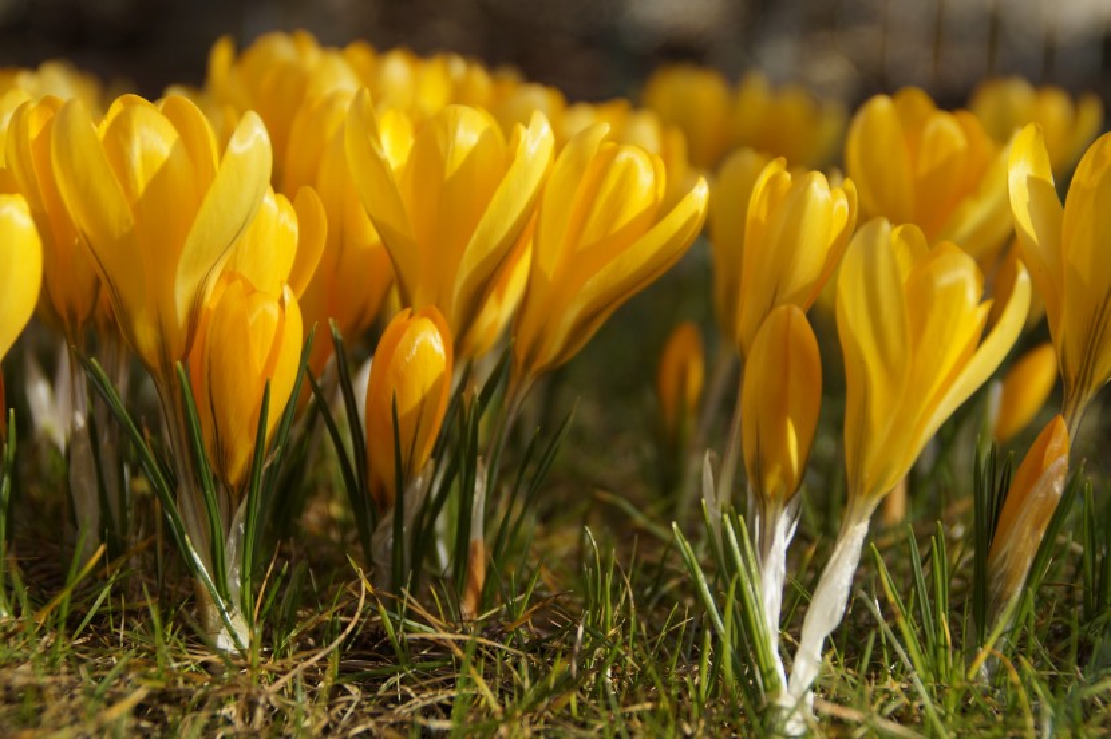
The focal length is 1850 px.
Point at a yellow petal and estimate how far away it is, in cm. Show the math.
Location: (872, 350)
Edge pixels: (869, 494), (877, 218)
Size in pixels = sqrt((877 - 869)^2 + (494 - 218)^2) = 276 px
Real size: about 4.1 cm
Distance from the camera = focal length * real size / size in pixels = 1850 * 4.1 / 276 = 27.5 cm
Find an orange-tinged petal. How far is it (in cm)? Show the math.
Location: (222, 213)
Edge pixels: (182, 352), (260, 119)
Size in pixels = sqrt((260 - 182)^2 + (352 - 119)^2) = 246 px
Real size: about 3.7 cm
Distance from the camera = focal length * real size / size in pixels = 1850 * 3.7 / 246 = 27.8 cm
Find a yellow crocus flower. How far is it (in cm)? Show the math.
Location: (900, 387)
Edge pixels: (795, 720), (944, 242)
Size in pixels = sqrt((944 - 795)^2 + (720 - 242)^2) = 501 px
Real size: about 7.5 cm
Distance from the camera = focal length * real size / size in pixels = 1850 * 7.5 / 501 = 27.7 cm
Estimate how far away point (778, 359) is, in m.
0.289
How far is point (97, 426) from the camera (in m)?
0.331
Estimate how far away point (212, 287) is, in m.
0.292
